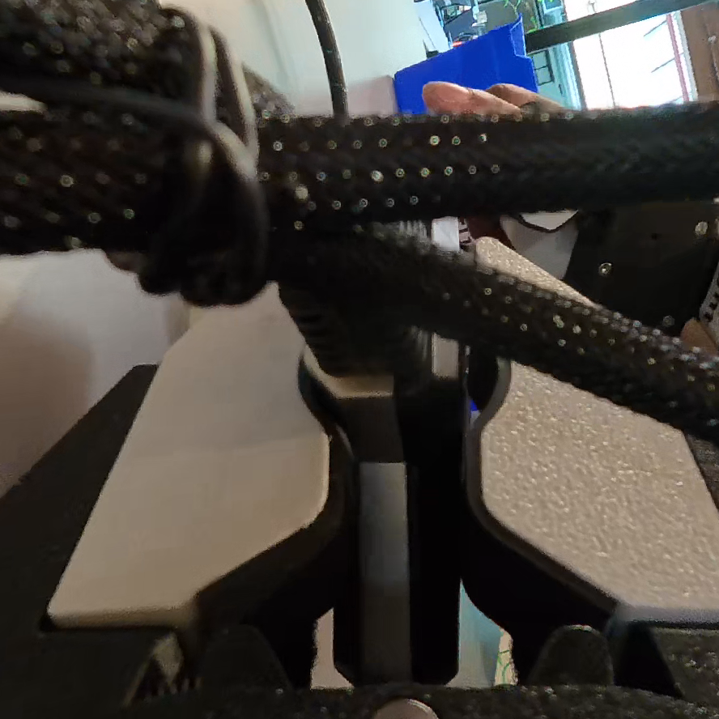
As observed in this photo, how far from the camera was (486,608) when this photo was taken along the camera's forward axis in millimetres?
79

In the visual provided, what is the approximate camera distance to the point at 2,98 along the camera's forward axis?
0.110m

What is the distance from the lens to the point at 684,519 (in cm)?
7.1

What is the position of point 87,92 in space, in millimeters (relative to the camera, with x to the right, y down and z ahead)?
(-20, -21, 49)

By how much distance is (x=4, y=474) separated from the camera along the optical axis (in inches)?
4.16

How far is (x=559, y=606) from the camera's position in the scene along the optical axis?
0.222ft

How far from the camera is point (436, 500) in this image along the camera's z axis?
3.62 inches

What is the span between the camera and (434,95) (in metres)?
0.280

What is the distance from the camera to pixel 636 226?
0.234 m

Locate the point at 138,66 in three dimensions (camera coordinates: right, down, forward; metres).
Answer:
(-0.017, -0.023, 0.050)

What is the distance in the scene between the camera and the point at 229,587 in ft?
0.226

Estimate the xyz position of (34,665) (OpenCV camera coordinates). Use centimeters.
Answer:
(-2.9, 2.7, 6.4)
